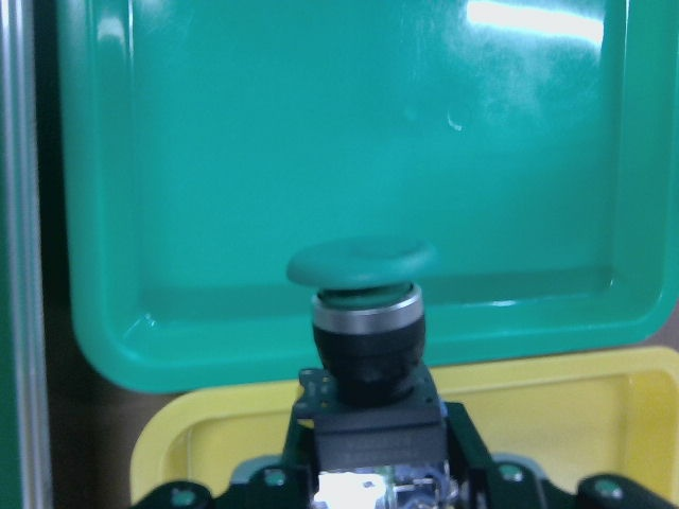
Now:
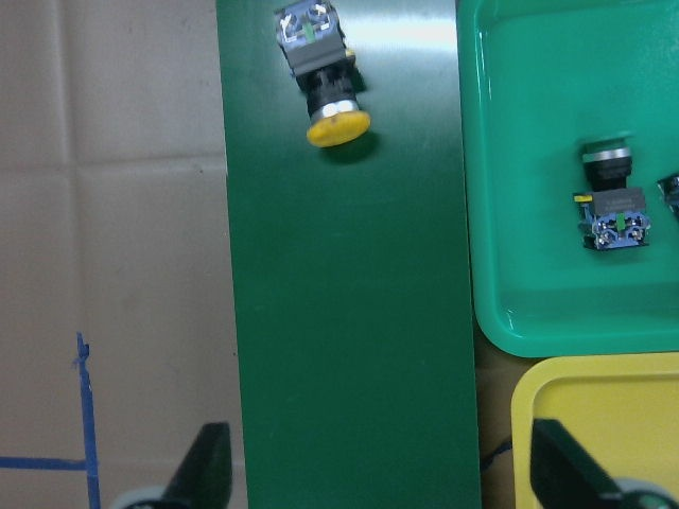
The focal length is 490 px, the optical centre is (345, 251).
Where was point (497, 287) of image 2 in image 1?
[115, 286]
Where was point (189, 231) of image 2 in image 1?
out of view
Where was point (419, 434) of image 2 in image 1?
out of view
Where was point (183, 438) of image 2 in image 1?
out of view
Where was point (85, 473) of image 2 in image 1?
out of view
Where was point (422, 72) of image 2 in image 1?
out of view
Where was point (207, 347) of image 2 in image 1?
out of view
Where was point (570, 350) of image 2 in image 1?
[220, 378]
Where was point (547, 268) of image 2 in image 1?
[208, 257]
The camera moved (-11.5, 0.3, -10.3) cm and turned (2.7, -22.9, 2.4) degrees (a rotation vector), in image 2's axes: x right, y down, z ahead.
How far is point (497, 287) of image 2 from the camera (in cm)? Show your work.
Match in image 1: (115, 286)
Lens distortion: small
Corrected for the turn = (115, 286) rotated by (-2.7, 22.9, -2.4) degrees = (327, 310)
Disparity in x = 327 − 497 = -170 px
Pixels from centre = 327 − 345 = -18 px
Depth = (focal length × move right − pixels from centre × move ahead) ÷ disparity = (490 × (-11.5) − (-18) × (-10.3)) ÷ (-170) = (-5635 − 185.4) ÷ (-170) = -5820.4 ÷ (-170) = 34.2 cm
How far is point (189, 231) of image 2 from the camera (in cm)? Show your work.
Match in image 1: out of view, so can't triangulate
Depth ≈ 39.2 cm
